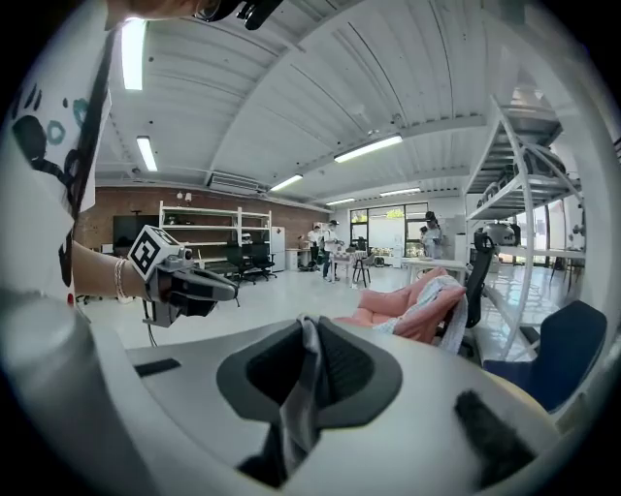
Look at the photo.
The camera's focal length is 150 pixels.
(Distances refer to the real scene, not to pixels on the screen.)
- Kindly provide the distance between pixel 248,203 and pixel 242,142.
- 240 centimeters.
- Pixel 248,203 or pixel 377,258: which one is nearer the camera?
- Pixel 248,203.
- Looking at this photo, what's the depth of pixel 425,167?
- 289 centimeters.
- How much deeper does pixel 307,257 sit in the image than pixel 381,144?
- 394 centimeters.
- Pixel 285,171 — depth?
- 363 centimeters.
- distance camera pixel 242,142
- 225 centimeters.
